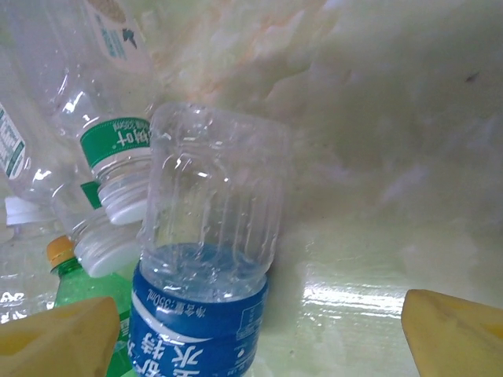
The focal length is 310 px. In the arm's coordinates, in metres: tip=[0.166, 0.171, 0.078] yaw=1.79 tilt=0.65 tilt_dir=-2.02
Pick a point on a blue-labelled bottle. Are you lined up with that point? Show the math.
Blue-labelled bottle: pixel (206, 260)
Going straight down, the gripper lands at: (328, 256)
Offset right in the image ≈ -0.042 m
Offset up in the image ≈ 0.003 m
Image right, in the arm's axes = (cos(yaw), sin(yaw)) = (cos(1.79), sin(1.79)) = (-0.217, 0.976)
Image up, in the arm's axes = (-sin(yaw), cos(yaw)) = (-0.976, -0.217)
Move = offset right × image right + offset up × image up = -0.042 × (-0.217, 0.976) + 0.003 × (-0.976, -0.217) = (0.006, -0.042) m
New position = tip + move = (0.166, 0.171) + (0.006, -0.042) = (0.172, 0.129) m
Distance to move = √(0.006² + (-0.042)²) = 0.042 m
Lined up (within 0.02 m)? 0.042 ≥ 0.02, so no
